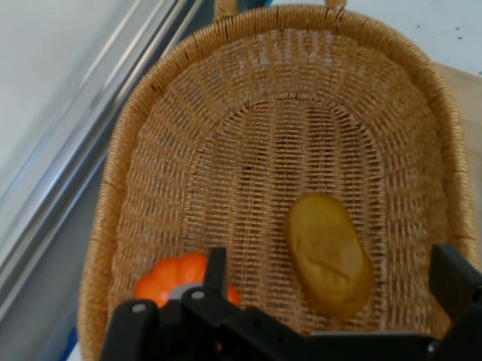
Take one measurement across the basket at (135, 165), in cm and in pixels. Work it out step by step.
Real size ≈ 26.9 cm
Edge pixels: (101, 189), (464, 164)
Size in pixels = √((464 - 101)² + (189 - 164)²) = 364 px
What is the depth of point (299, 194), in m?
0.394
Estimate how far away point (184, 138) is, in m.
0.427
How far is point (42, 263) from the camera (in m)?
0.466
